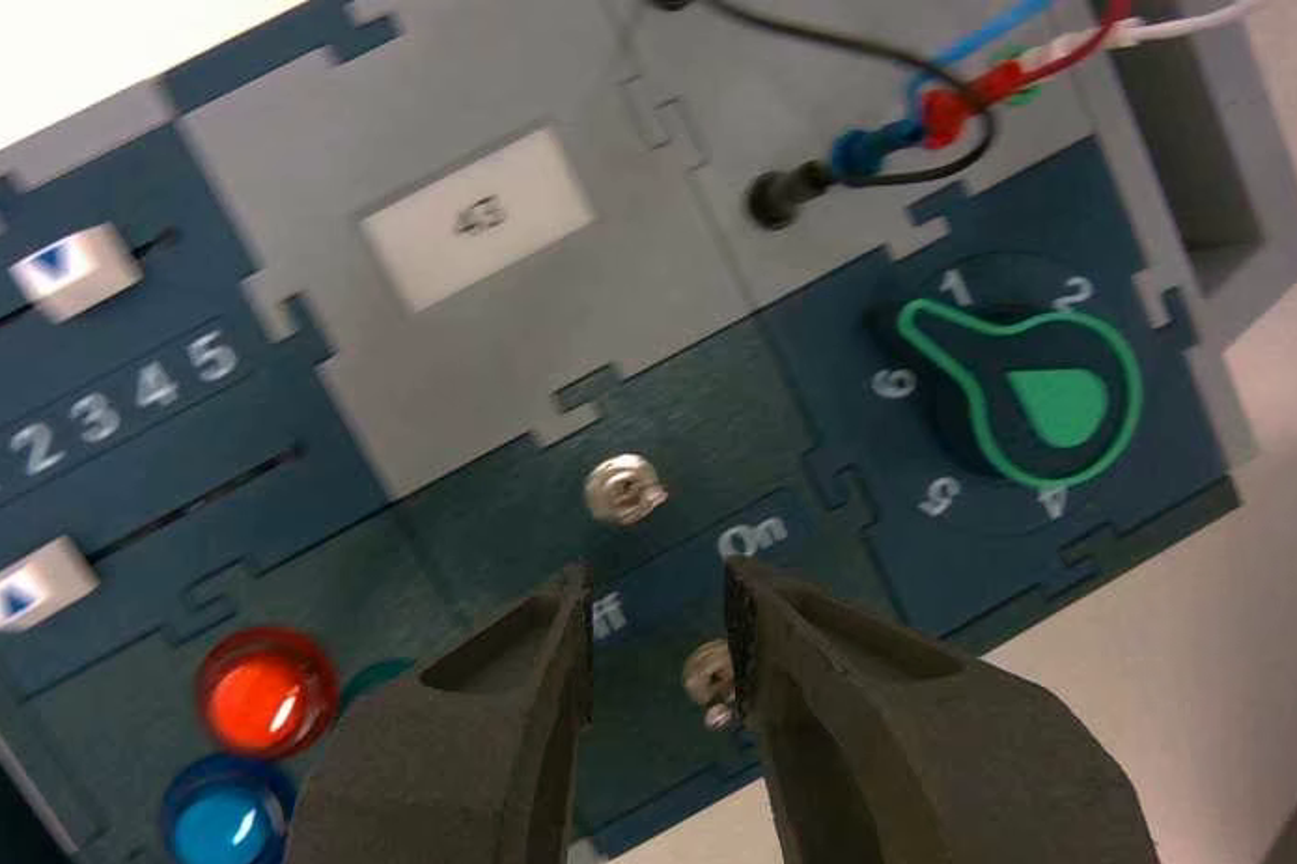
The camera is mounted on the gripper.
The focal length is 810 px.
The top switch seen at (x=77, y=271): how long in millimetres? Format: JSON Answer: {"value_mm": 23}
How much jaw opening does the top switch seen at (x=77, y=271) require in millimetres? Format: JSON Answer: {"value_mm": 14}
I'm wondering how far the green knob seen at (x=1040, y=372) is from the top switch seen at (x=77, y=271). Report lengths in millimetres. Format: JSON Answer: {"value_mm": 212}
